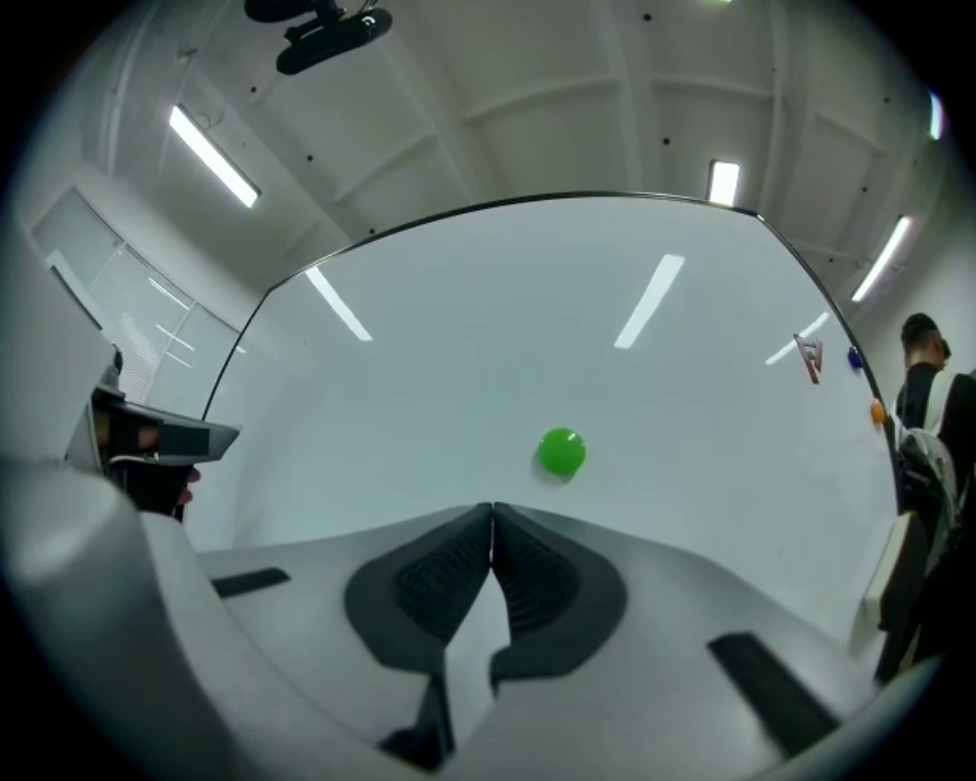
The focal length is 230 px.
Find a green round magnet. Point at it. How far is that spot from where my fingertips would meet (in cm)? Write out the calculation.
Where the fingertips would meet: pixel (476, 496), depth ≈ 10.7 cm
Green round magnet: pixel (563, 452), depth ≈ 14.5 cm
Forward = object depth − fingertip depth = 14.5 − 10.7 = 3.8 cm
Right of the fingertips ≈ 5.5 cm
Down from the fingertips ≈ -1.1 cm
Distance = √(forward² + right² + down²) = √(3.8² + 5.5² + (-1.1)²) = 6.8 cm
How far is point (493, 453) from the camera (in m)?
0.155
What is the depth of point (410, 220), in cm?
219.5
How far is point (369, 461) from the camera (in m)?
0.174
